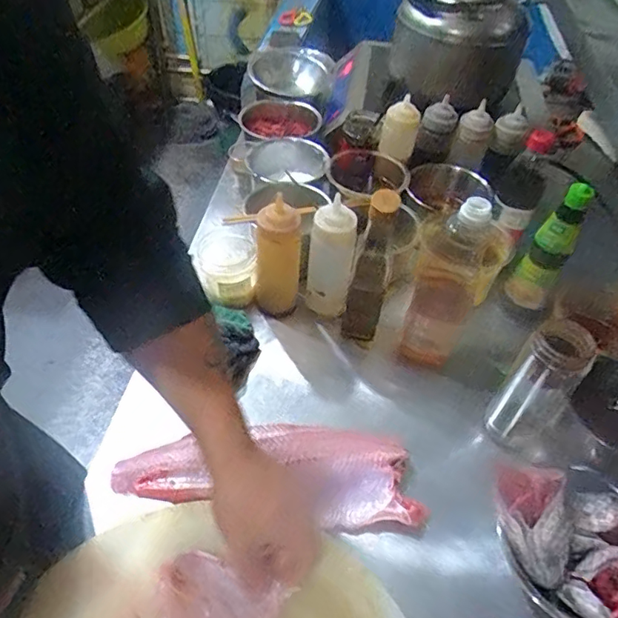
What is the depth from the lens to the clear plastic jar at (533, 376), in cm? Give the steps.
Edge pixels: (578, 324), (502, 446)
Actual size across the line of sight ≈ 16.5 cm
Size in the image = √((578 − 502)² + (446 − 324)²) = 144 px
Focal length ≈ 520 px
Depth = focal length × actual size ÷ size in the image = 520 × 16.5 ÷ 144 = 59.6 cm
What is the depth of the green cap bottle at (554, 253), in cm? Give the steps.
Edge pixels: (587, 183), (517, 305)
Actual size across the line of sight ≈ 19.1 cm
Size in the image = √((587 − 517)² + (305 − 183)²) = 141 px
Depth = focal length × actual size ÷ size in the image = 520 × 19.1 ÷ 141 = 70.4 cm
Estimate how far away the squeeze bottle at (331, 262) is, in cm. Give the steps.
Edge pixels: (337, 192), (326, 317)
Actual size across the line of sight ≈ 17.1 cm
Size in the image = √((337 − 326)² + (317 − 192)²) = 125 px
Depth = focal length × actual size ÷ size in the image = 520 × 17.1 ÷ 125 = 71.1 cm
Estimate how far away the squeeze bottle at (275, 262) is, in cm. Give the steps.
Edge pixels: (279, 193), (276, 317)
Actual size across the line of sight ≈ 17.0 cm
Size in the image = √((279 − 276)² + (317 − 193)²) = 124 px
Depth = focal length × actual size ÷ size in the image = 520 × 17.0 ÷ 124 = 71.3 cm
